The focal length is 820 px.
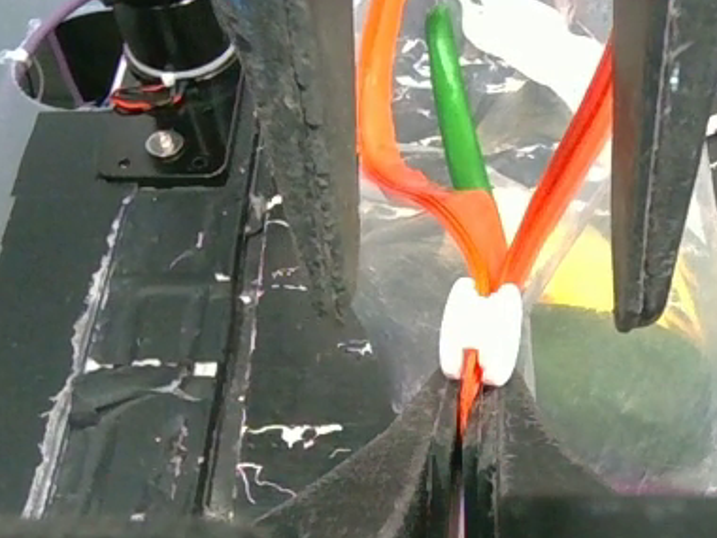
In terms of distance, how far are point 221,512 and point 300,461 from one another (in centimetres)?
3.8

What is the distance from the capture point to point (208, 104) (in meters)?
0.496

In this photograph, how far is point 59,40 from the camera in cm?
54.9

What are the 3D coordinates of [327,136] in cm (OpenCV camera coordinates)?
(-0.4, -1.8, 11.5)

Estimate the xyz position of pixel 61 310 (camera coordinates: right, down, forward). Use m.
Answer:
(-0.140, 0.020, 0.429)

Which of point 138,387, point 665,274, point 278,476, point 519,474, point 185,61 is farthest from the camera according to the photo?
point 185,61

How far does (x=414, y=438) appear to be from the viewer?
0.103 m

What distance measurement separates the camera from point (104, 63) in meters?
0.538

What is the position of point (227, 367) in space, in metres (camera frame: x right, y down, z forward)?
(-0.059, 0.047, 0.404)

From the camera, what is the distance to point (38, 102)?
518 mm

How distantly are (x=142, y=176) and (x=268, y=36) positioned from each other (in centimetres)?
37.9

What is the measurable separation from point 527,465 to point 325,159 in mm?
50

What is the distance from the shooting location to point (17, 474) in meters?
0.379

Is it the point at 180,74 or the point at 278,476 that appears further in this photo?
the point at 180,74

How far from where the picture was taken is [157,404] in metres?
0.396

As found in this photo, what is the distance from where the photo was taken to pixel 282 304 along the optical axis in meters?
0.421

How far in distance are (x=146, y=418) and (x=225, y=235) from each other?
107mm

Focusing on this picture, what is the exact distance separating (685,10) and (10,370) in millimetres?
379

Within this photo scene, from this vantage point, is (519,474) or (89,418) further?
(89,418)

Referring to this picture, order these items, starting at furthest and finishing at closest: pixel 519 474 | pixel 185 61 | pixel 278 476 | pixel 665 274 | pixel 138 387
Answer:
pixel 185 61, pixel 138 387, pixel 278 476, pixel 665 274, pixel 519 474

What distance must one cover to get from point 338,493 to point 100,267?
0.378 meters

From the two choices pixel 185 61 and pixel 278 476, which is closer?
pixel 278 476

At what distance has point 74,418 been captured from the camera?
15.48 inches
